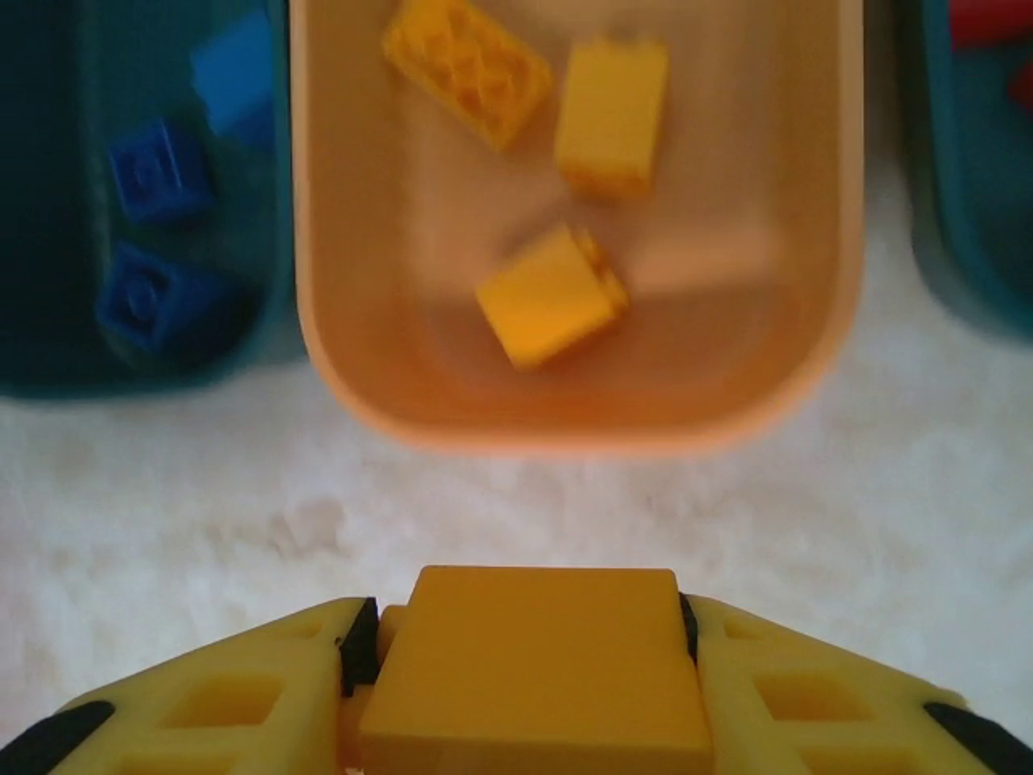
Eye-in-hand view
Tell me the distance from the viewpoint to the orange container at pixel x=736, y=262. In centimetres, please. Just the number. 22.5
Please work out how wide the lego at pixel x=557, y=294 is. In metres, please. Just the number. 0.043
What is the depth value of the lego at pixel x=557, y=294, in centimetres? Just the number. 21.1
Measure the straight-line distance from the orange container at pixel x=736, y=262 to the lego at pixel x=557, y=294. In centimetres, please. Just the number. 6.8
